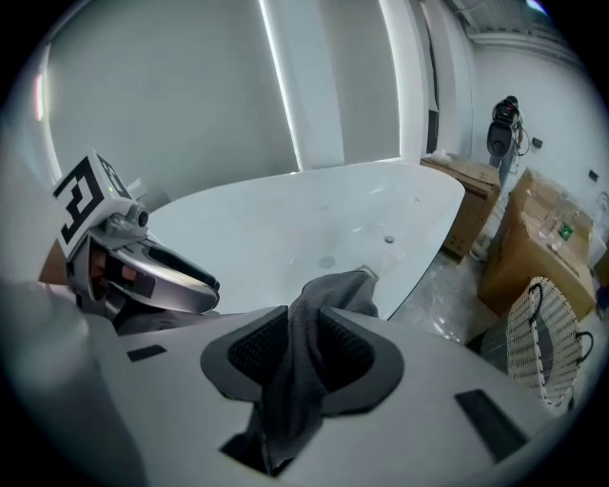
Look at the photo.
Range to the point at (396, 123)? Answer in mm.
887 millimeters

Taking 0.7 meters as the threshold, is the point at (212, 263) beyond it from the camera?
no

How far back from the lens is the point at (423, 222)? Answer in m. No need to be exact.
0.65 meters

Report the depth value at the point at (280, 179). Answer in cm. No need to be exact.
63 centimeters

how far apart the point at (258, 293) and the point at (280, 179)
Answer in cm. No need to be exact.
54 centimeters

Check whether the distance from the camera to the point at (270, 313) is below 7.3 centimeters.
no

